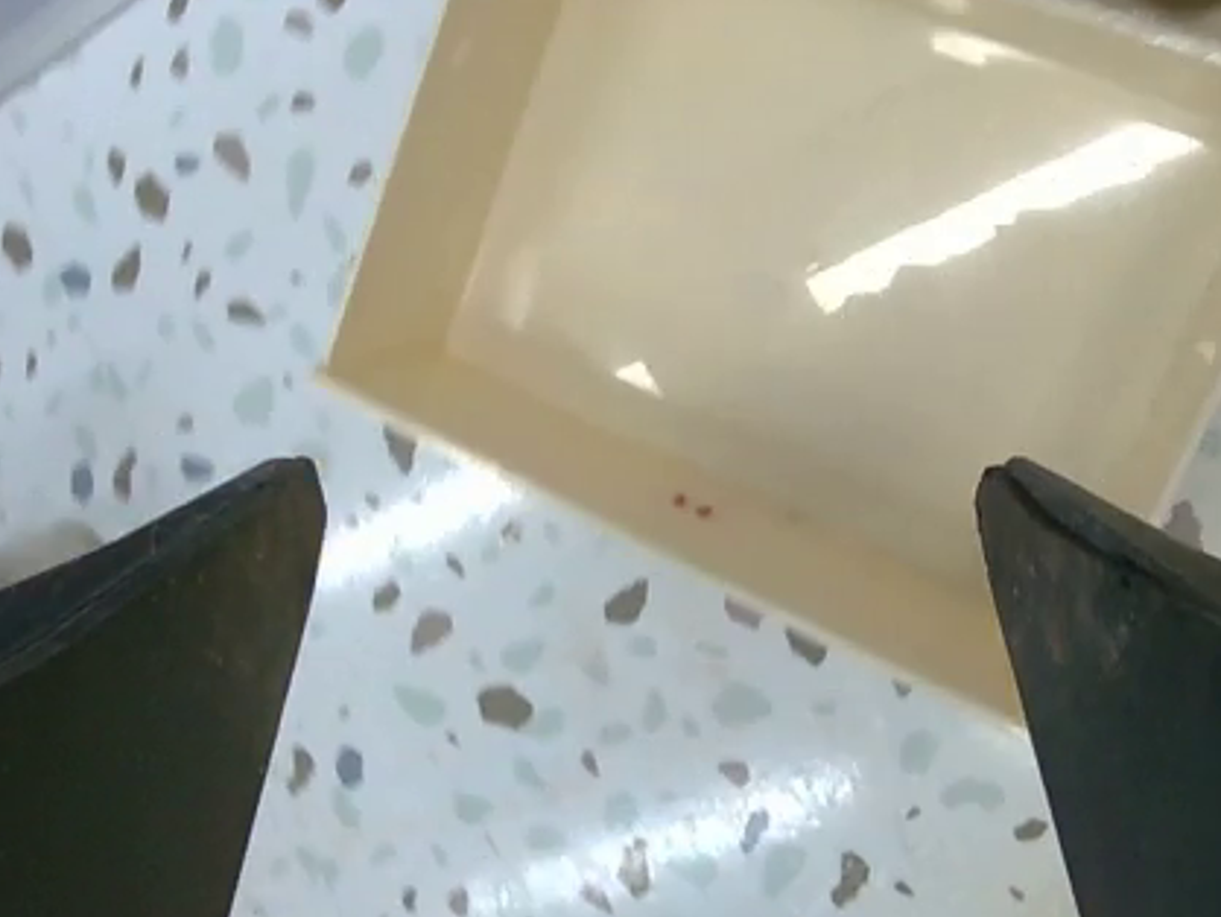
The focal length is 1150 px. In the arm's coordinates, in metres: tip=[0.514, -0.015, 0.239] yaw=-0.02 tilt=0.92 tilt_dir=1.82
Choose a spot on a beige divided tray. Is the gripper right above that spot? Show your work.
Beige divided tray: at (810, 200)
Where the gripper would land: (886, 393)
Offset right in the picture ≈ -0.023 m
Offset up in the picture ≈ 0.061 m
Picture right, in the arm's axes = (cos(yaw), sin(yaw)) = (cos(-0.02), sin(-0.02)) = (1.000, -0.020)
Picture up, in the arm's axes = (-sin(yaw), cos(yaw)) = (0.020, 1.000)
Move = offset right × picture right + offset up × picture up = -0.023 × (1.000, -0.020) + 0.061 × (0.020, 1.000) = (-0.022, 0.061) m
Target = tip + move = (0.514, -0.015) + (-0.022, 0.061) = (0.492, 0.046) m
Distance to move = √((-0.022)² + 0.061²) = 0.065 m
Lined up (within 0.02 m)? 0.065 ≥ 0.02, so no
